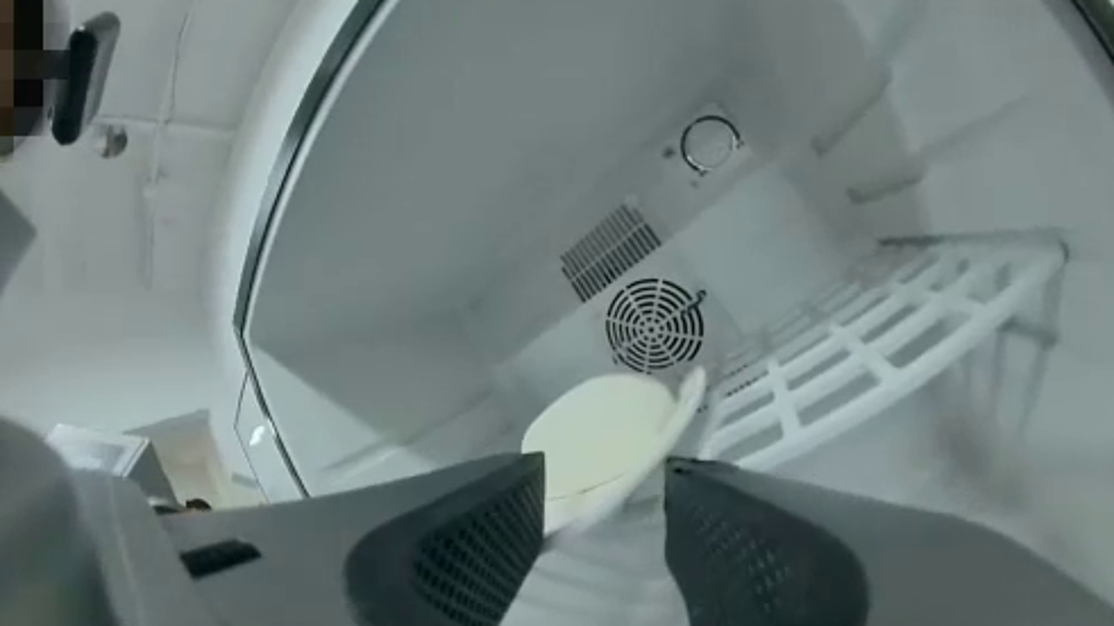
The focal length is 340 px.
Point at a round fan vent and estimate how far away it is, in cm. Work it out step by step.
Location: (652, 320)
Edges: (606, 325), (704, 325)
Span in pixels = 704 − 606 = 98 px
True span ≈ 7.8 cm
Distance = focal length × true span / span in pixels = 340 × 7.8 / 98 = 27.1 cm
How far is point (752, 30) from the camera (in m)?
0.152
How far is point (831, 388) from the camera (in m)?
0.103
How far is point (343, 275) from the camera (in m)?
0.189
